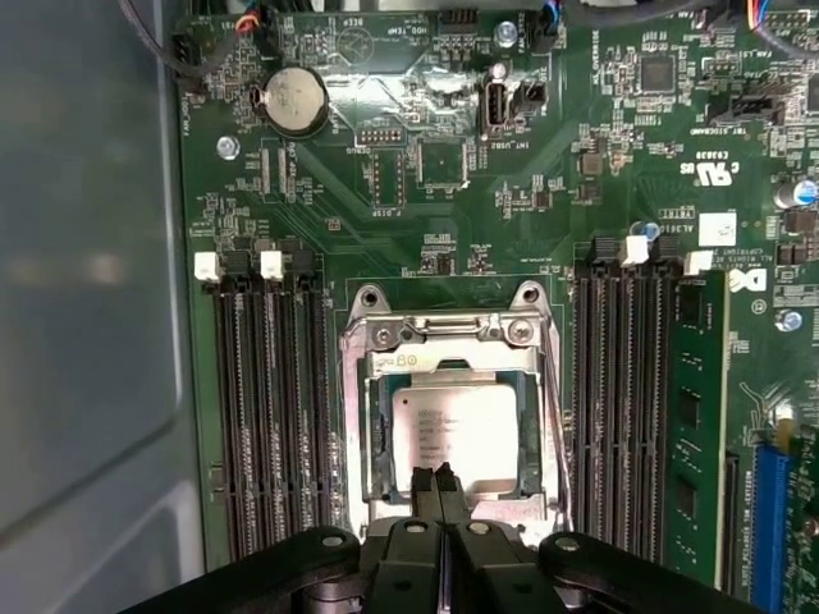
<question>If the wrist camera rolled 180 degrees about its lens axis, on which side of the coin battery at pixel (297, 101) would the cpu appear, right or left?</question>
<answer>left</answer>
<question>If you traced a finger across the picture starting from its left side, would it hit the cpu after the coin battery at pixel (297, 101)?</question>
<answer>yes</answer>
